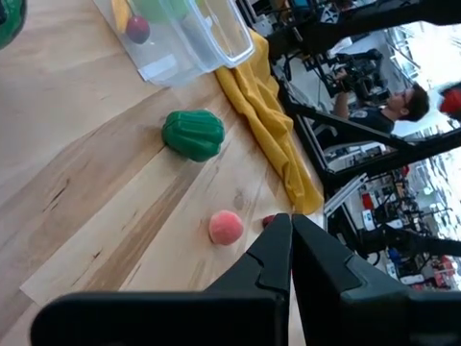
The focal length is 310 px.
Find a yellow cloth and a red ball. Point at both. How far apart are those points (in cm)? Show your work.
Yellow cloth: pixel (249, 83), depth ≈ 50.7 cm
Red ball: pixel (225, 224), depth ≈ 30.1 cm
Offset in the image plane ≈ 19.9 cm
Depth offset = 50.7 - 30.1 = 20.6 cm
Straight-line distance = √(offset in the image plane² + depth offset²) = √(19.9² + 20.6²) = 28.6 cm
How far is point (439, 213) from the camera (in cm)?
343.0
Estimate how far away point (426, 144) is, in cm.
72.0
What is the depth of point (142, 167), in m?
0.252
